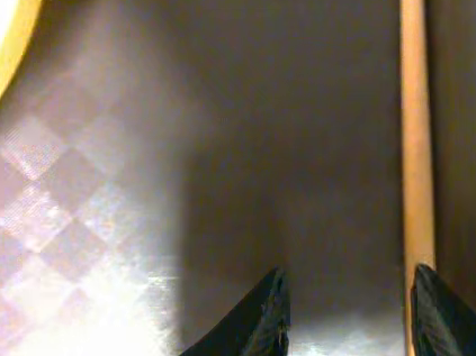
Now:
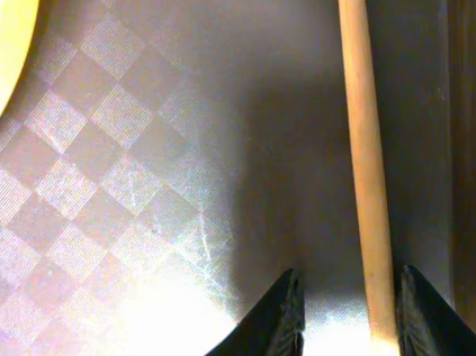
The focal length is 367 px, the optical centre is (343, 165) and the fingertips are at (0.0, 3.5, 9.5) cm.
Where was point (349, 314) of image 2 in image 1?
[331, 346]
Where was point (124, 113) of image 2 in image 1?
[111, 141]
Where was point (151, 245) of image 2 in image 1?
[126, 279]
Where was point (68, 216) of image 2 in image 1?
[32, 248]
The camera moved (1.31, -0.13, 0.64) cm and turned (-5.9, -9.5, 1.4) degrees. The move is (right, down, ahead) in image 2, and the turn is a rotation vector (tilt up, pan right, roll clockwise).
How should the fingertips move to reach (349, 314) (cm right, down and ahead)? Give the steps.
Match in image 1: (331, 346)
Lens distortion: small
Without the rotation = (331, 346) rotated by (5.9, 9.5, -1.4) degrees = (395, 302)
Disparity in x = 395 - 349 = 46 px
Pixels from centre = 395 - 343 = 52 px
Depth = (focal length × move right - pixels from centre × move ahead) / disparity = (367 × 1.31 - 52 × 0.64) / 46 = (480.77 - 33.28) / 46 = 447.49 / 46 = 9.7 cm
Right of the camera = (x - centre x) × depth / focal length = (349 - 343) × 9.7 / 367 = 0.2 cm
Down from the camera = (y - centre y) × depth / focal length = (314 - 165) × 9.7 / 367 = 3.9 cm
From the fingertips = (right, down, depth) - fingertips = (0.2, 3.9, 9.7) - (0.0, 3.5, 9.5) = (0.2, 0.4, 0.2) cm
Is that point where the fingertips would close? yes
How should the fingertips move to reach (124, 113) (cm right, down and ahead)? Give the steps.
Match in image 1: (111, 141)
Lens distortion: small
Without the rotation = (111, 141) rotated by (5.9, 9.5, -1.4) degrees = (186, 111)
Disparity in x = 186 - 124 = 62 px
Pixels from centre = 186 - 343 = -157 px
Depth = (focal length × move right - pixels from centre × move ahead) / disparity = (367 × 1.31 - (-157) × 0.64) / 62 = (480.77 - (-100.48)) / 62 = 581.25 / 62 = 9.4 cm
Right of the camera = (x - centre x) × depth / focal length = (124 - 343) × 9.4 / 367 = -5.6 cm
Down from the camera = (y - centre y) × depth / focal length = (113 - 165) × 9.4 / 367 = -1.3 cm
From the fingertips = (right, down, depth) - fingertips = (-5.6, -1.3, 9.4) - (0.0, 3.5, 9.5) = (-5.6, -4.8, -0.1) cm
Is that point where the fingertips would close? no
